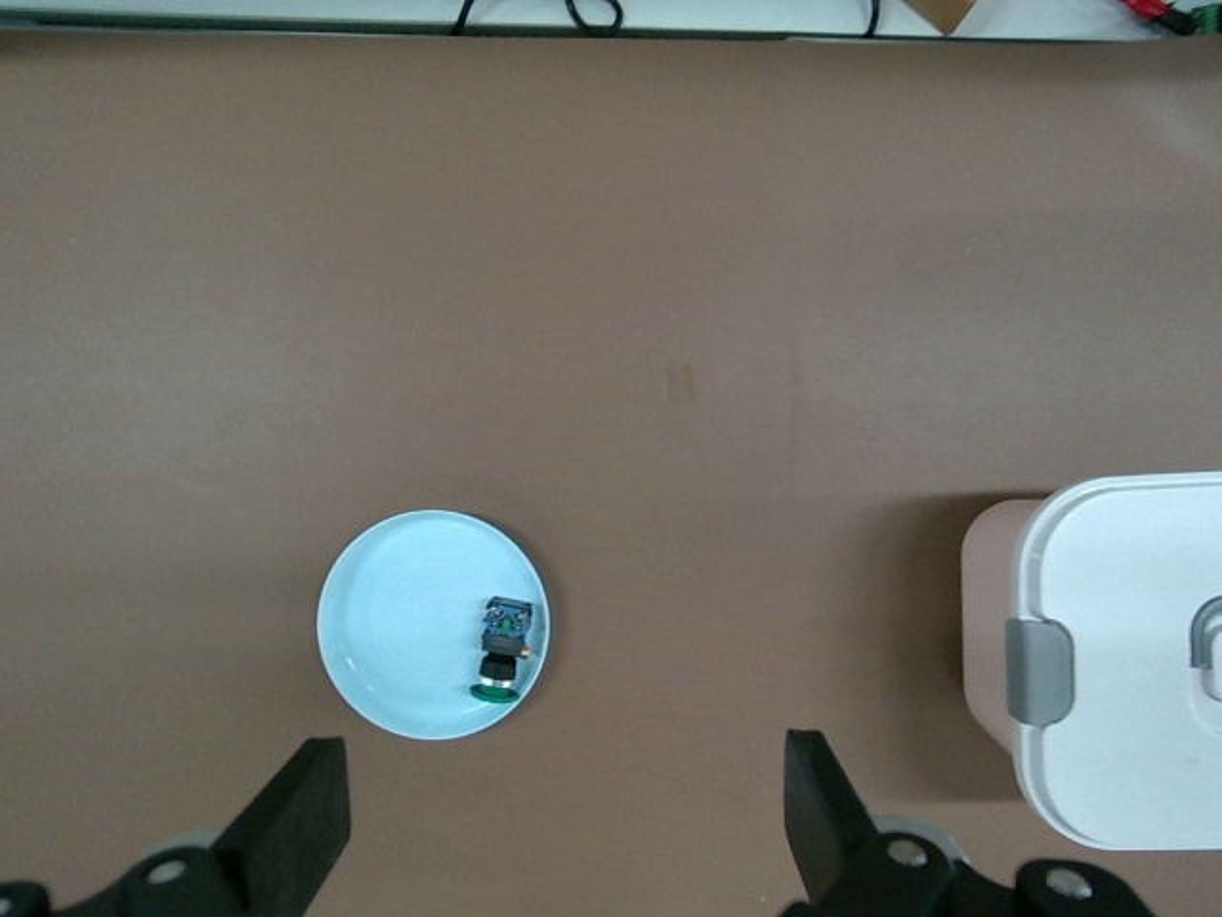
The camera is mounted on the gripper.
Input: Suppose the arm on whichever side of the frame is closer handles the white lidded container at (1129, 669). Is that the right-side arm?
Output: Yes
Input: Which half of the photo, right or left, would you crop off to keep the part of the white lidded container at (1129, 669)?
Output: Left
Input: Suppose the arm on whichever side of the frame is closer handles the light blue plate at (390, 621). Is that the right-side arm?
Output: No
